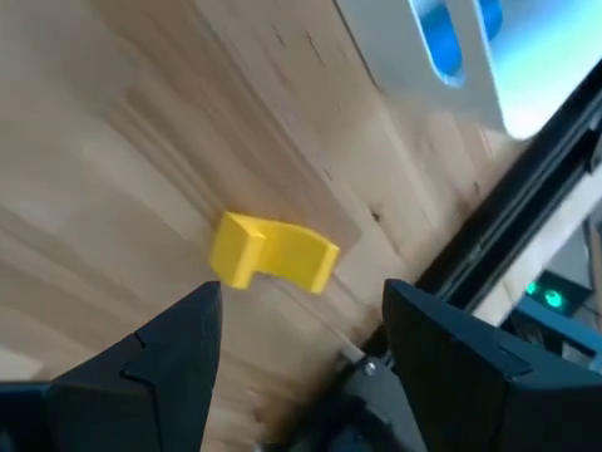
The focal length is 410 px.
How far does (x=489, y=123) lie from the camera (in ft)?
0.630

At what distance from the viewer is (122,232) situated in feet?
0.600

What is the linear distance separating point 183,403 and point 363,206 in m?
0.214

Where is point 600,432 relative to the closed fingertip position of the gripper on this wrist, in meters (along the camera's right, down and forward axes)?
(0.032, 0.004, -0.062)

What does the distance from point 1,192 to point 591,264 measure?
11.184ft

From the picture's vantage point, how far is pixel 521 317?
1300mm

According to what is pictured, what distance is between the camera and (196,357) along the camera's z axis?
0.077 m

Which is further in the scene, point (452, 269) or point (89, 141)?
point (452, 269)

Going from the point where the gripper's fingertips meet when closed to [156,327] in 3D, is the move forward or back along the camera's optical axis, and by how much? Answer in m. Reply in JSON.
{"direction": "back", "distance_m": 0.035}

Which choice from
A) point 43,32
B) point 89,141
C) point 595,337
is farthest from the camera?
point 595,337

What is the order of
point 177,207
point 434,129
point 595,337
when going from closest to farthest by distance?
point 177,207, point 434,129, point 595,337

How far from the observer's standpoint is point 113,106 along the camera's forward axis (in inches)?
6.34

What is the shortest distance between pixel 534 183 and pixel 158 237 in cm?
31.4

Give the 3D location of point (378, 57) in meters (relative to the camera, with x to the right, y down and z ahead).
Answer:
(0.039, -0.087, 0.214)

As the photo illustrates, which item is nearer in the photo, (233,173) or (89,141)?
(89,141)

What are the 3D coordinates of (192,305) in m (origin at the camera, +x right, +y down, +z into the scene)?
(-0.024, 0.017, 0.087)

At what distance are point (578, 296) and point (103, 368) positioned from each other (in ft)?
7.463

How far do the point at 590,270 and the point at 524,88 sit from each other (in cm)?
324.8

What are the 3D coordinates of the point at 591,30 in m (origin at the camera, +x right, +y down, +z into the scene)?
(0.140, -0.095, 0.208)

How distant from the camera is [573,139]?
363 millimetres

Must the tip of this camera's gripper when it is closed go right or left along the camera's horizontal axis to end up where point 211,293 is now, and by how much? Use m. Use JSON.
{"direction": "left", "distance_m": 0.022}

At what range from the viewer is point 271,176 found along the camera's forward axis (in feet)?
0.722

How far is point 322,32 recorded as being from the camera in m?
0.206

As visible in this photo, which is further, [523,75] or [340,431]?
[340,431]

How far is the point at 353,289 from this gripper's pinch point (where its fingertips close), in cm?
19.3

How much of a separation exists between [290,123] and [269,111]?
0.015m

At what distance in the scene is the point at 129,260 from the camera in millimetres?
190
